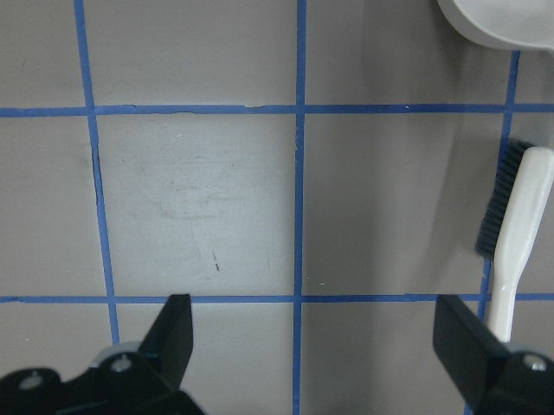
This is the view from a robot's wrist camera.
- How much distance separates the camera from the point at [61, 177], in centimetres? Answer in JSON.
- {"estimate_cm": 47.6}
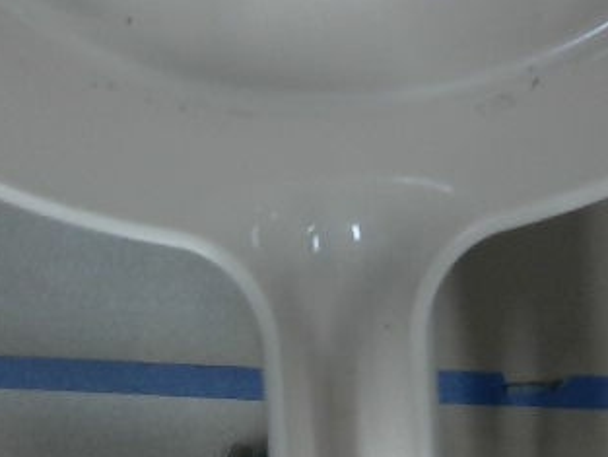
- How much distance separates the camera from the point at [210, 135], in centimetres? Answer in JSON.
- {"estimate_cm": 19.2}
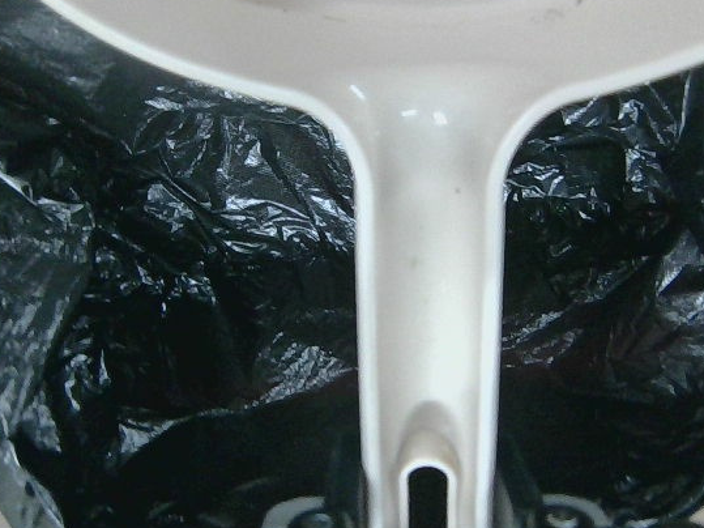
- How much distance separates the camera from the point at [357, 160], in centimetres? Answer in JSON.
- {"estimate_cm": 12.9}
